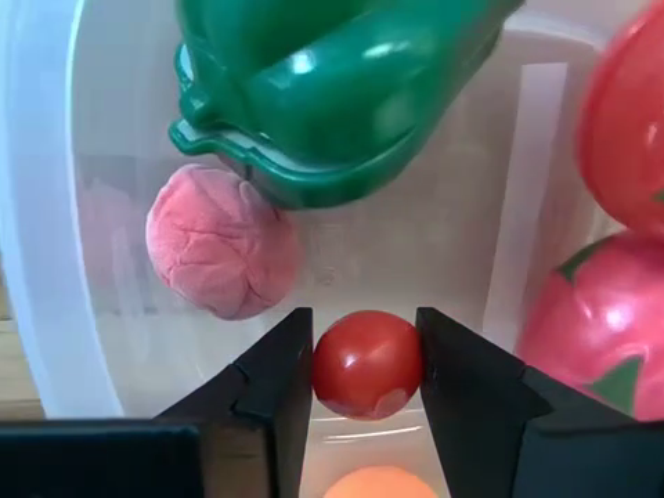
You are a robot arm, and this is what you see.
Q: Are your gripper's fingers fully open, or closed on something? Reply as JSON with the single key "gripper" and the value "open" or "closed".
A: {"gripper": "closed"}
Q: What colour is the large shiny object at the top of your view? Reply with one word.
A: Green
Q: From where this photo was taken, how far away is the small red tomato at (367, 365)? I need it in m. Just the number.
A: 0.086
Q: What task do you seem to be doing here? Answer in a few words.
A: Picking up or placing toy food
